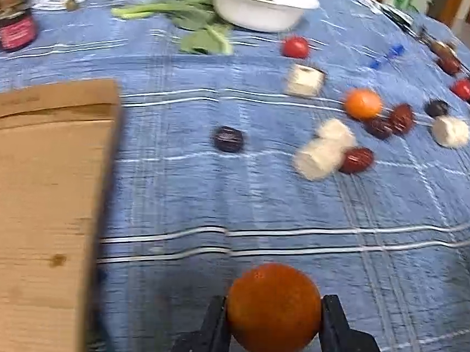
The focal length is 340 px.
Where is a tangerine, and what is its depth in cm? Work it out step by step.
Pixel: (275, 308)
Opposite edges: (226, 310), (320, 310)
Apparent size = 320 - 226 = 94 px
Physical size ≈ 3.1 cm
Depth = focal length × physical size / apparent size = 340 × 3.1 / 94 = 11.2 cm
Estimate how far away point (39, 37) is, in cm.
33.4
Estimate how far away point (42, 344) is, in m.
0.148
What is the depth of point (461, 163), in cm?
31.2
